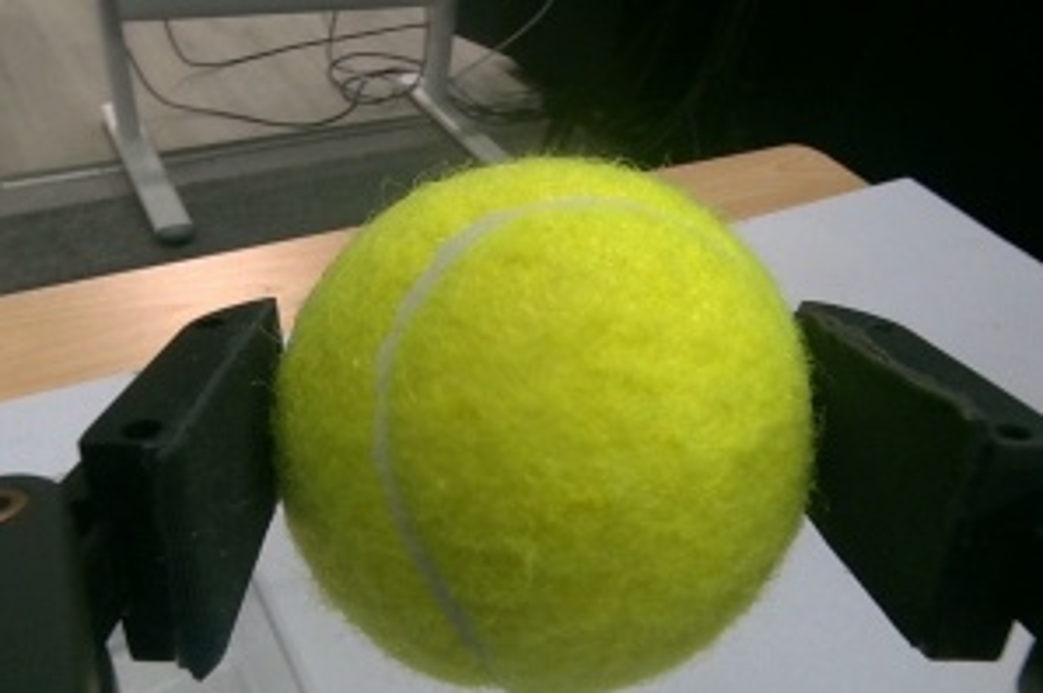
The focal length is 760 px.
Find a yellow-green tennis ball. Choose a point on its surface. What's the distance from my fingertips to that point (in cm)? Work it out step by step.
Where the fingertips would meet: pixel (519, 387), depth ≈ 10.8 cm
Yellow-green tennis ball: pixel (544, 397), depth ≈ 8.0 cm
Ahead = object depth − fingertip depth = 8.0 − 10.8 = -2.8 cm
Right of the fingertips ≈ 0.1 cm
Down from the fingertips ≈ 0.2 cm
Distance = √(ahead² + right² + down²) = √((-2.8)² + 0.1² + 0.2²) = 2.8 cm
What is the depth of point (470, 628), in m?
0.088
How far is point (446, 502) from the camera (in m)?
0.083
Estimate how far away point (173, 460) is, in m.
0.075
